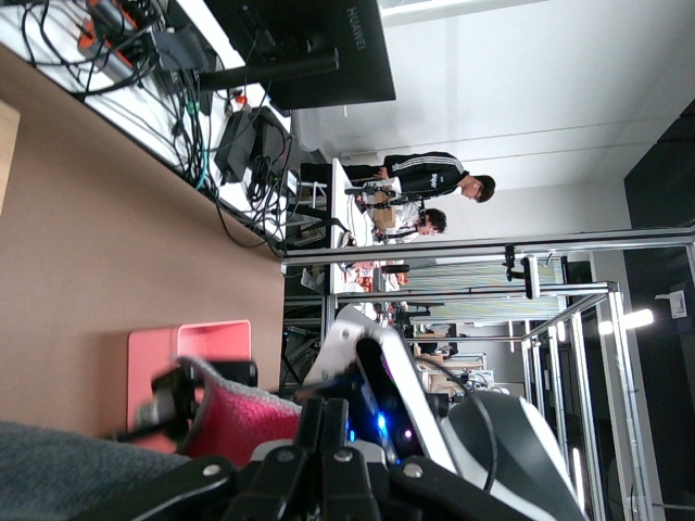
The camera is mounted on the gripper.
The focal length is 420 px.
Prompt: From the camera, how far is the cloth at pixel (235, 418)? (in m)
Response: About 0.186 m.

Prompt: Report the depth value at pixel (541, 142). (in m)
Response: About 3.442 m from the camera.

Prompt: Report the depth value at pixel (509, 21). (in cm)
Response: It's about 245.9 cm away.

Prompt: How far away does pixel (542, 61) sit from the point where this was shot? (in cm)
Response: Its depth is about 270.6 cm.

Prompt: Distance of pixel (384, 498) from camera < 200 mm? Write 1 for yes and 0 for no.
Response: 1

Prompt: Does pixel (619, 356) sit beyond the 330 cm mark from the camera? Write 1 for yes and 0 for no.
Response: 0

